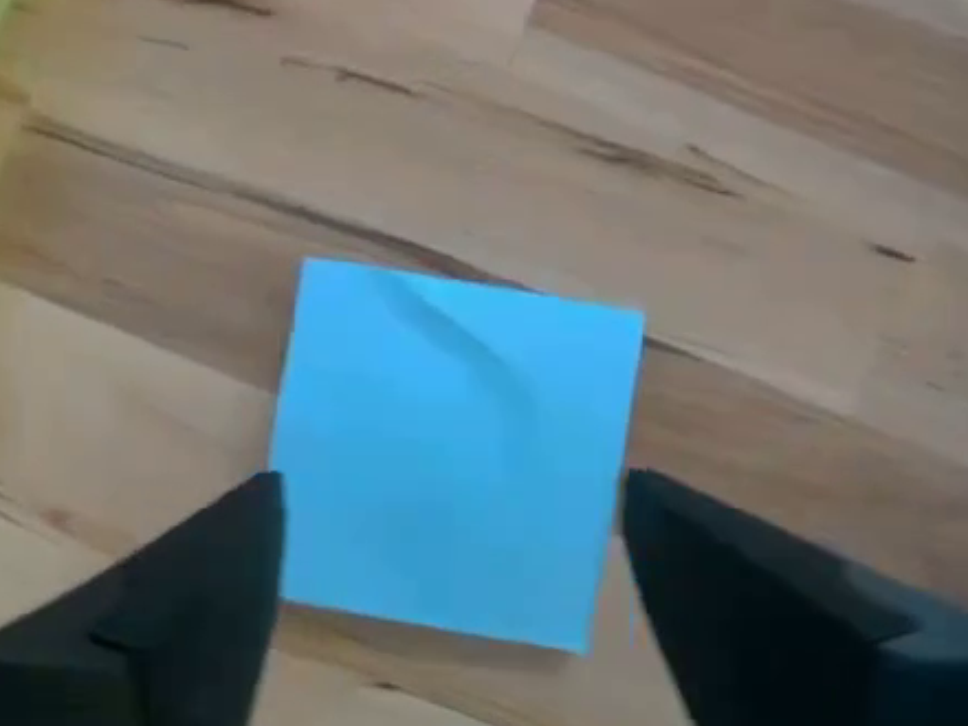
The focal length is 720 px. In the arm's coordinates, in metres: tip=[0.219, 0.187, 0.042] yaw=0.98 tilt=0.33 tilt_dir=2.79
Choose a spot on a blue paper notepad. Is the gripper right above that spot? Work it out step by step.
Blue paper notepad: at (454, 410)
Going straight down, the gripper lands at: (464, 453)
Error right in the image ≈ -0.003 m
Error up in the image ≈ 0.010 m
Image right, in the arm's axes = (cos(yaw), sin(yaw)) = (cos(0.98), sin(0.98)) = (0.557, 0.830)
Image up, in the arm's axes = (-sin(yaw), cos(yaw)) = (-0.830, 0.557)
Move = error right × image right + error up × image up = -0.003 × (0.557, 0.830) + 0.010 × (-0.830, 0.557) = (-0.010, 0.003) m
New position = tip + move = (0.219, 0.187) + (-0.010, 0.003) = (0.209, 0.190) m
Length of the move = √((-0.010)² + 0.003²) = 0.010 m
Lined up (within 0.02 m)? 0.010 < 0.02, so yes
